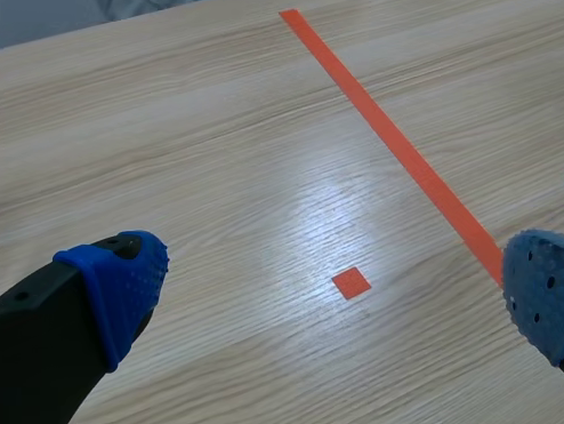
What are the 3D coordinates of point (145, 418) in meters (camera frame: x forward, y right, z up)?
(0.255, -0.079, -0.119)

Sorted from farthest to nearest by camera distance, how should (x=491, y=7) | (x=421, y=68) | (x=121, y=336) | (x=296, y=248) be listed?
(x=491, y=7), (x=421, y=68), (x=296, y=248), (x=121, y=336)

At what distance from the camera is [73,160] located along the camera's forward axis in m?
0.377

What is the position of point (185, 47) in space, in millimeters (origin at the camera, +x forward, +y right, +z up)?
(464, -97, 166)

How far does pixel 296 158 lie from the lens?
0.370 m

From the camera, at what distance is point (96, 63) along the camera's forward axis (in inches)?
17.82

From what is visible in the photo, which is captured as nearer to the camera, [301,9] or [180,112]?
[180,112]

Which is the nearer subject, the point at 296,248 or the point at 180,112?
the point at 296,248

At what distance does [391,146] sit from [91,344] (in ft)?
1.063

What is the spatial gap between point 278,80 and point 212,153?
0.107 m

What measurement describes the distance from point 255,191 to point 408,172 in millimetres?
123

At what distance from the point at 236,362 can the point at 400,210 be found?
163 mm

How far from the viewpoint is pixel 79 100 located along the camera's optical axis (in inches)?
16.60

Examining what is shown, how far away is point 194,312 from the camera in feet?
0.962

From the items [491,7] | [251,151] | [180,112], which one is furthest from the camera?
[491,7]

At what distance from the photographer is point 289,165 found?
14.42 inches

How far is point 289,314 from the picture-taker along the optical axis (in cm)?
29.0

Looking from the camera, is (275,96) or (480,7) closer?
(275,96)

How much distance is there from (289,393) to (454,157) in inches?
9.12

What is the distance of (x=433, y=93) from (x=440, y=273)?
190mm

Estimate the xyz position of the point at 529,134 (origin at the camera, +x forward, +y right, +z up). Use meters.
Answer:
(0.380, 0.214, 0.067)

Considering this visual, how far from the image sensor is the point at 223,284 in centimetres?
30.5

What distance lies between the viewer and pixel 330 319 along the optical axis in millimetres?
287
